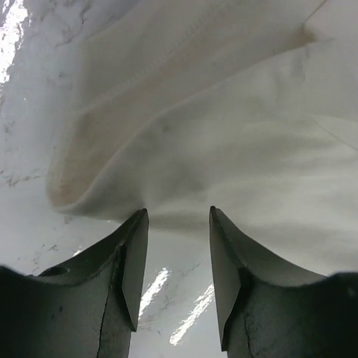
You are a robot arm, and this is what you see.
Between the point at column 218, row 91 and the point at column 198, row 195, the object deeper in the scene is the point at column 198, row 195.
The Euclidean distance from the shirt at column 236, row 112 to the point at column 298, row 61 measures 3.8 cm.
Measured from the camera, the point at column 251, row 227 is 18.4 cm away.
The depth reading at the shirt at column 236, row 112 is 14.1 cm.
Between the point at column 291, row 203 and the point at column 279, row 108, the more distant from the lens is the point at column 291, row 203.
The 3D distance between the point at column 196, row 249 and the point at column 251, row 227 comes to 3.7 cm.
